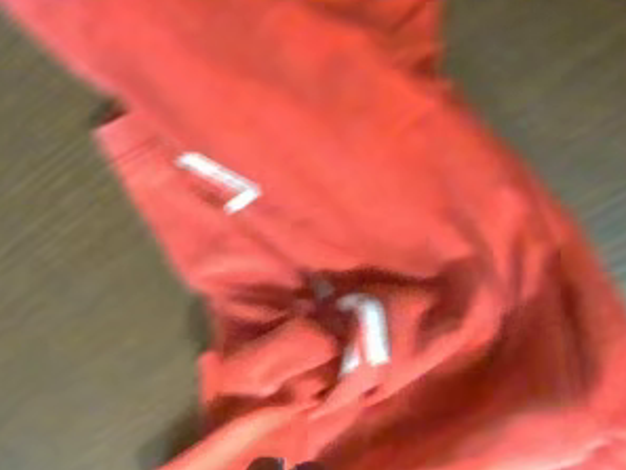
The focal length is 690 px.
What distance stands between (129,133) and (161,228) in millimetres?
47

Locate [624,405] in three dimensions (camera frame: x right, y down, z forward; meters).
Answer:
(0.137, 0.075, 0.304)

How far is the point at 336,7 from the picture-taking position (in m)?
0.301

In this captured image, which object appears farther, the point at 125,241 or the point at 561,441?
the point at 125,241

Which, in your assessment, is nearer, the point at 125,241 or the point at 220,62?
the point at 220,62

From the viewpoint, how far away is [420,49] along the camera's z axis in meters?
0.301

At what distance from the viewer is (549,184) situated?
30.5 cm

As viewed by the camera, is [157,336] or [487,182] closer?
[487,182]

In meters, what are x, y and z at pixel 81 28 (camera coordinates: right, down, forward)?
(-0.108, -0.096, 0.316)

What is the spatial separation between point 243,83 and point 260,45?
0.018 m

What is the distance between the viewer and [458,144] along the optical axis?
0.300 meters

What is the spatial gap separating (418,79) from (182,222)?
12.6 centimetres

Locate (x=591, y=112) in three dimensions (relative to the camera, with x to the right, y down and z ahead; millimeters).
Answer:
(120, -53, 302)

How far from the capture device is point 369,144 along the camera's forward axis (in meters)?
0.305

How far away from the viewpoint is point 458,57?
30.5 cm

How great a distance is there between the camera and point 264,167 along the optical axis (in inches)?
12.23

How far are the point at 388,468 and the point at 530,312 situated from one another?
9.3 cm

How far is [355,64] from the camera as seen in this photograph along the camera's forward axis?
0.302 meters

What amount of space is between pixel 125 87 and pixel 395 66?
4.93 inches

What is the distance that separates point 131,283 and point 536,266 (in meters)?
0.191

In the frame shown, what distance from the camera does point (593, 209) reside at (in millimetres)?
305
